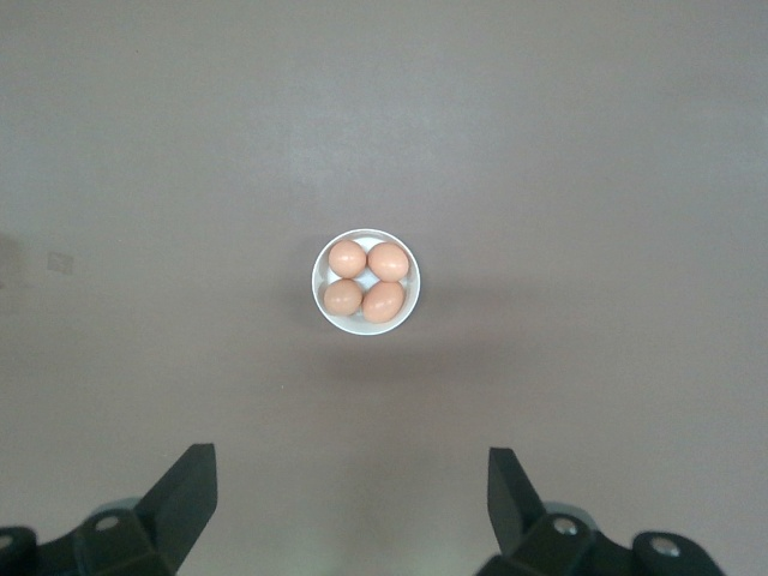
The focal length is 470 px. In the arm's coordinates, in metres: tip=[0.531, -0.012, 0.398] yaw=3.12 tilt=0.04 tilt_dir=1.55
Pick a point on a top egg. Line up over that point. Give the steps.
Top egg: at (348, 255)
Spot straight below the gripper: (374, 292)
Gap right in the image ≈ -0.027 m
Gap up in the image ≈ 0.043 m
Image right, in the arm's axes = (cos(yaw), sin(yaw)) = (cos(3.12), sin(3.12)) = (-1.000, 0.022)
Image up, in the arm's axes = (-sin(yaw), cos(yaw)) = (-0.022, -1.000)
Move = gap right × image right + gap up × image up = -0.027 × (-1.000, 0.022) + 0.043 × (-0.022, -1.000) = (0.026, -0.044) m
Goal = tip + move = (0.531, -0.012) + (0.026, -0.044) = (0.557, -0.056) m
Distance to move = √(0.026² + (-0.044)²) = 0.051 m
Lined up before the move (within 0.02 m)? 0.051 ≥ 0.02, so no
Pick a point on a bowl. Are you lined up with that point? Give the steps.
Bowl: at (366, 237)
Spot straight below the gripper: (374, 292)
Gap right in the image ≈ -0.008 m
Gap up in the image ≈ 0.061 m
Image right, in the arm's axes = (cos(yaw), sin(yaw)) = (cos(3.12), sin(3.12)) = (-1.000, 0.022)
Image up, in the arm's axes = (-sin(yaw), cos(yaw)) = (-0.022, -1.000)
Move = gap right × image right + gap up × image up = -0.008 × (-1.000, 0.022) + 0.061 × (-0.022, -1.000) = (0.007, -0.061) m
Goal = tip + move = (0.531, -0.012) + (0.007, -0.061) = (0.538, -0.073) m
Distance to move = √(0.007² + (-0.061)²) = 0.061 m
Lined up (within 0.02 m)? 0.061 ≥ 0.02, so no
